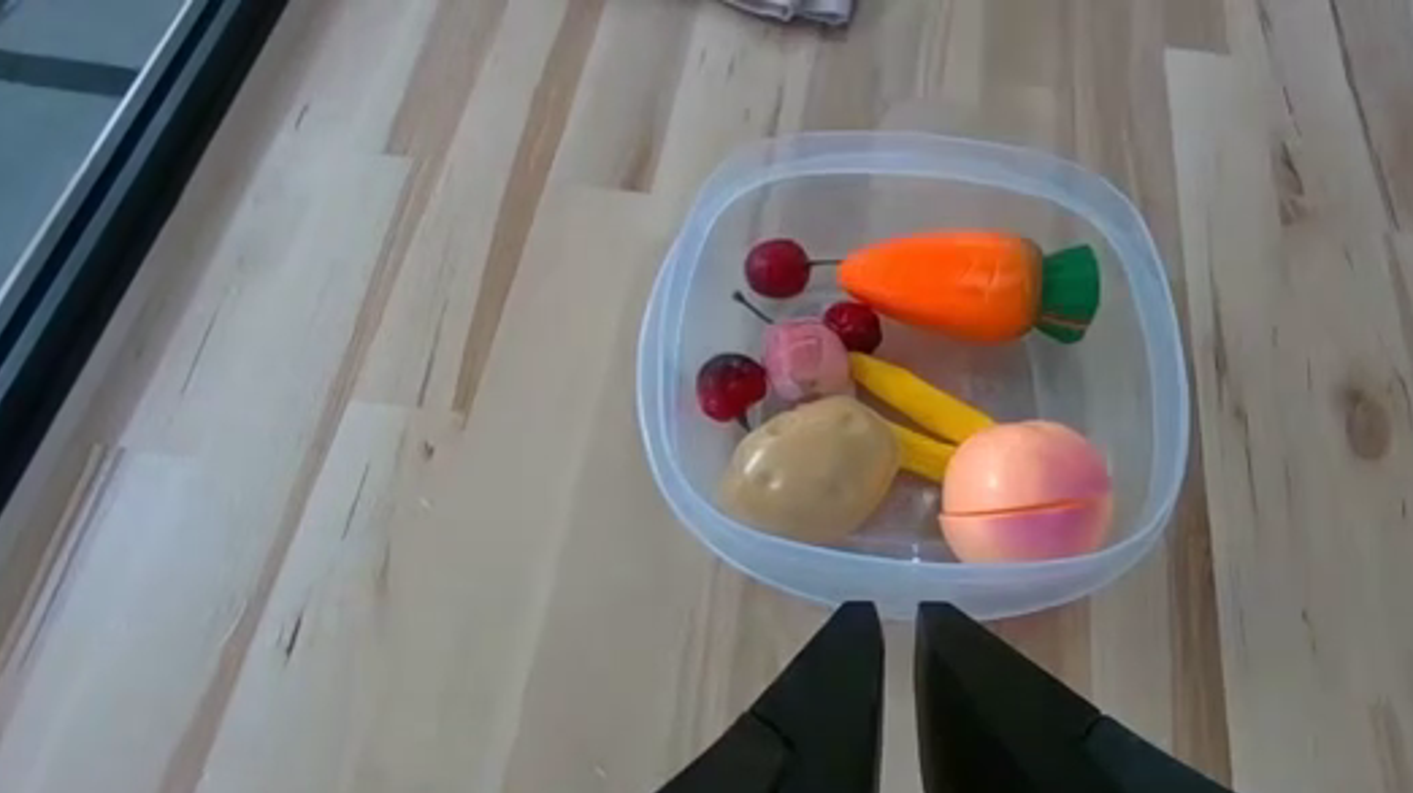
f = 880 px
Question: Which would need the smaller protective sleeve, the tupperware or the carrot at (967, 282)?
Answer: the carrot

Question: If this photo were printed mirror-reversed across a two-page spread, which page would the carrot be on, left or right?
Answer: left

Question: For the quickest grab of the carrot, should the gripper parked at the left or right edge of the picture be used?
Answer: right

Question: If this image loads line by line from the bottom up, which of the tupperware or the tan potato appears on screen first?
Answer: the tan potato

